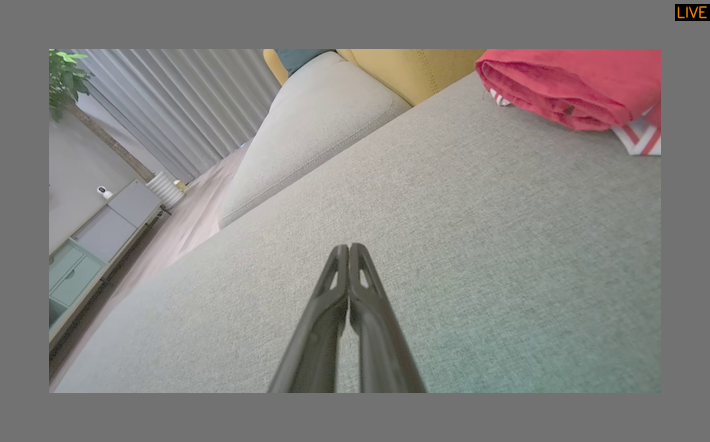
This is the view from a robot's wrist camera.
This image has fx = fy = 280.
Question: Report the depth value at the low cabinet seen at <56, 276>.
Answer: about 69.2in

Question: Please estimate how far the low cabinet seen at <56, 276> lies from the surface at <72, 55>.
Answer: about 86.8in

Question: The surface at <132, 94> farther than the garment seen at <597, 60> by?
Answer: about 122.0in

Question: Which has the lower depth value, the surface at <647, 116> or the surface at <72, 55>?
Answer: the surface at <647, 116>

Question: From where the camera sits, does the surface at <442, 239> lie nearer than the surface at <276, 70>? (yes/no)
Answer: yes

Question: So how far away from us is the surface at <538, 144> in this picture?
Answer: about 8.4in

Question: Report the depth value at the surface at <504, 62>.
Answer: about 8.3in

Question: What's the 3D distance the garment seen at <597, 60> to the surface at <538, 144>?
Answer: about 2.4in

